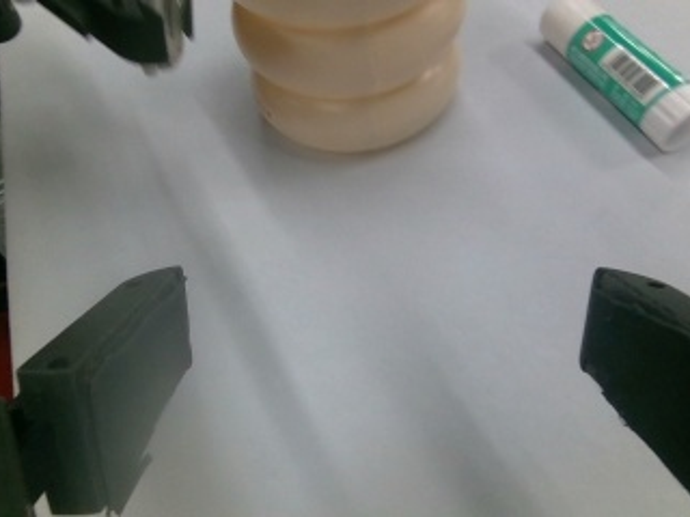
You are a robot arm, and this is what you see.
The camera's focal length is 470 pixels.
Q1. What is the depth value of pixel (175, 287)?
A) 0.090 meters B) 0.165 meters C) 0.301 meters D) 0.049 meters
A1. A)

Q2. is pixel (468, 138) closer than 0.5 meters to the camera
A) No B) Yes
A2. B)

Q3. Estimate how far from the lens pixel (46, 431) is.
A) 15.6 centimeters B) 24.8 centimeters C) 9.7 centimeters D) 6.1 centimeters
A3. D)

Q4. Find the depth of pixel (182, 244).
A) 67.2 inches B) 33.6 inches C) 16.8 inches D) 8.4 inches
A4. D)

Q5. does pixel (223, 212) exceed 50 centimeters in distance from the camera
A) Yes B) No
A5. B)

